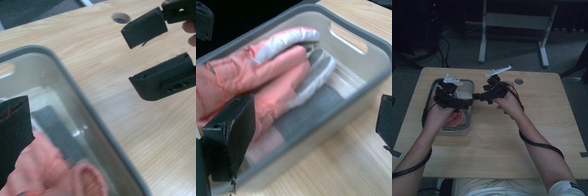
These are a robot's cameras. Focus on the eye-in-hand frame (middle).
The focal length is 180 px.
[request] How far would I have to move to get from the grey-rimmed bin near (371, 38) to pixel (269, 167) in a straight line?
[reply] Just about 20.1 centimeters.
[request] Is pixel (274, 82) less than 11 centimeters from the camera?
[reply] No.
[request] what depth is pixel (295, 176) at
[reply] About 23.9 centimeters from the camera.
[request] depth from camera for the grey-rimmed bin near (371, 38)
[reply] Roughly 22.7 centimeters.
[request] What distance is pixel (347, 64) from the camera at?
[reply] Pixel (347, 64) sits about 30.7 centimeters away.
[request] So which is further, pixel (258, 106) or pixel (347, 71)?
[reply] Pixel (347, 71) is more distant.
